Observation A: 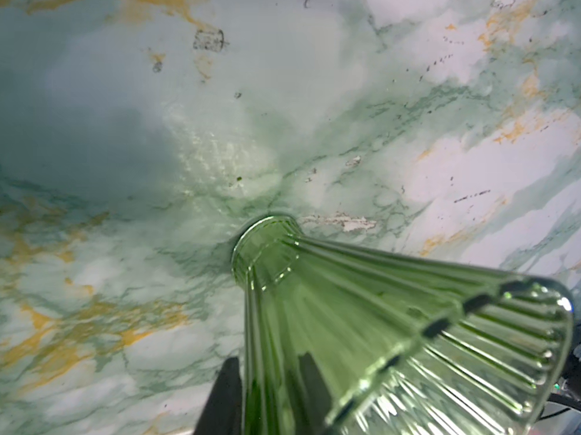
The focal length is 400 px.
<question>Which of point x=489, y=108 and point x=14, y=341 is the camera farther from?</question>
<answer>point x=489, y=108</answer>
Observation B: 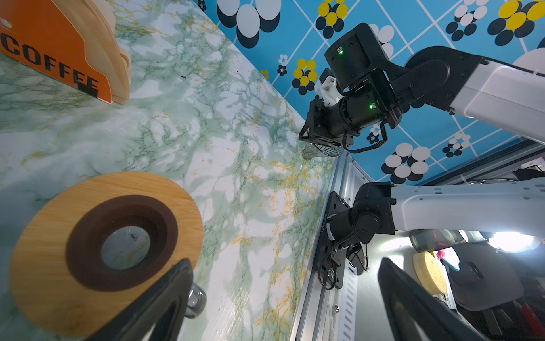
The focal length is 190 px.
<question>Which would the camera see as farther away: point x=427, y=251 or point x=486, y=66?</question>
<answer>point x=427, y=251</answer>
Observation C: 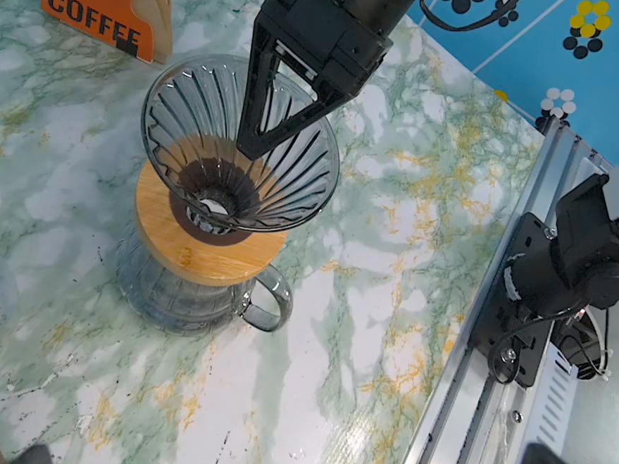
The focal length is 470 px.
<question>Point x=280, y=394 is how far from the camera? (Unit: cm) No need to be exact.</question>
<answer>38</answer>
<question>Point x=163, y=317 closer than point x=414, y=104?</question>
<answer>yes</answer>
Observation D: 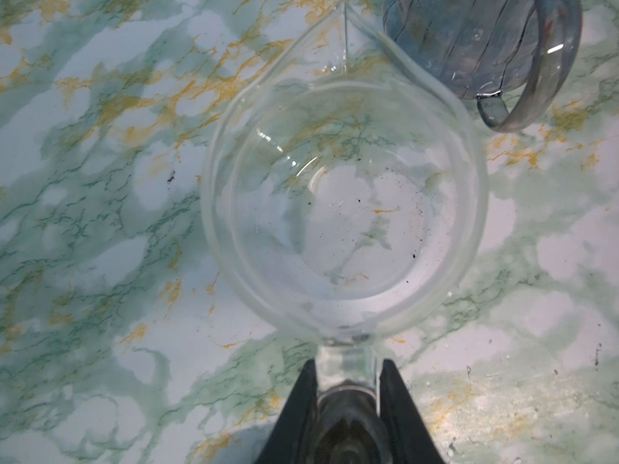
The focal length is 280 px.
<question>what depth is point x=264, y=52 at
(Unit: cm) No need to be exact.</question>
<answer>20</answer>
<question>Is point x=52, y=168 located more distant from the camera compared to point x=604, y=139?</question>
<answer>yes</answer>
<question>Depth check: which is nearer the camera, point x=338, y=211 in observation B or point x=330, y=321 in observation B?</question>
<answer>point x=330, y=321 in observation B</answer>
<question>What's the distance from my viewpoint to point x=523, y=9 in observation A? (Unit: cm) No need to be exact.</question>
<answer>16</answer>
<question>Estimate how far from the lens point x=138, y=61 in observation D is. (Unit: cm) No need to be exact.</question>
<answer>22</answer>
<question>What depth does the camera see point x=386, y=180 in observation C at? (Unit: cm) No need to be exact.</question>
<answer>52</answer>
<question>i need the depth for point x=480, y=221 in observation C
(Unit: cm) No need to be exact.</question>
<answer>56</answer>
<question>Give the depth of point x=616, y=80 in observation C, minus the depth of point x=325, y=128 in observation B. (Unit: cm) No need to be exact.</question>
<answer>31</answer>
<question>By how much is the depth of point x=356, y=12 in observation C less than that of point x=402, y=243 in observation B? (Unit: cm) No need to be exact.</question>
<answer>37</answer>
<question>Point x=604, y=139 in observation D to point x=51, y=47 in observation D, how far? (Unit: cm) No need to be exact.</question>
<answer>39</answer>
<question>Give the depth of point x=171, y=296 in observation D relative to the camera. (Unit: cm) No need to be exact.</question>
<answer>20</answer>
